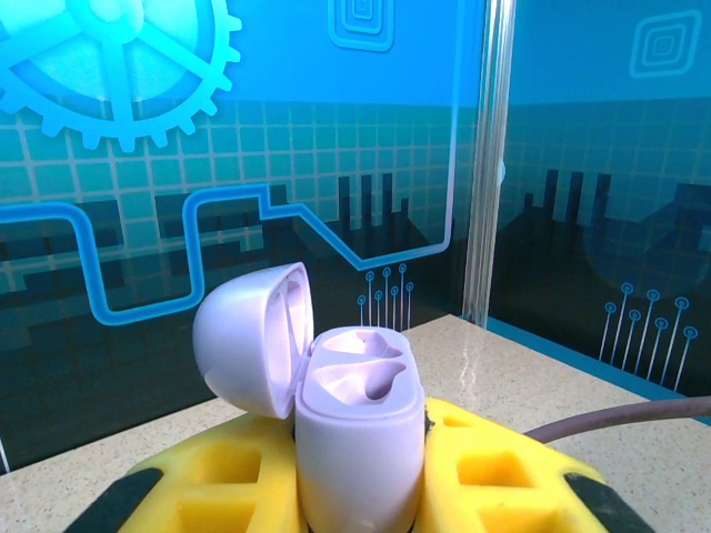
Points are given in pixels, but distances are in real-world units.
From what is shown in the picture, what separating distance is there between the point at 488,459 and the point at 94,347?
55.9 centimetres

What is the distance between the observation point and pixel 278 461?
6.2 centimetres

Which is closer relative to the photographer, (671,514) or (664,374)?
(671,514)

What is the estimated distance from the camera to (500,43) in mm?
741

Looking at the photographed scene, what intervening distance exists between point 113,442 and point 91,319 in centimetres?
15.7

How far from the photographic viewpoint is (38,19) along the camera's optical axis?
0.416m

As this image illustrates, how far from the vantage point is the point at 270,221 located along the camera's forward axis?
60.8 cm

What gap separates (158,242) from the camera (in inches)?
20.74

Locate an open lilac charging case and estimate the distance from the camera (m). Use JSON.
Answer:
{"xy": [361, 439], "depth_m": 0.056}

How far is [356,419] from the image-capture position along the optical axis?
0.187ft

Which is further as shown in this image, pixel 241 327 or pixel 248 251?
pixel 248 251

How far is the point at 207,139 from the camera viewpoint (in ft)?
1.747

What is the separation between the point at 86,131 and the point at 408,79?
1.526 feet

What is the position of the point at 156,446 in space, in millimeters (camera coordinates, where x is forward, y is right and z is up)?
(520, -242, -220)

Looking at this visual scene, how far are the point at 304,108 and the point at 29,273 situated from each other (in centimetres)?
38.6

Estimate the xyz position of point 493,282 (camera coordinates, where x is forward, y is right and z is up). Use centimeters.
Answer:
(87.7, 28.1, -3.4)

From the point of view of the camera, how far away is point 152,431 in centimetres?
54.6

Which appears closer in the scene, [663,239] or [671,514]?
[671,514]
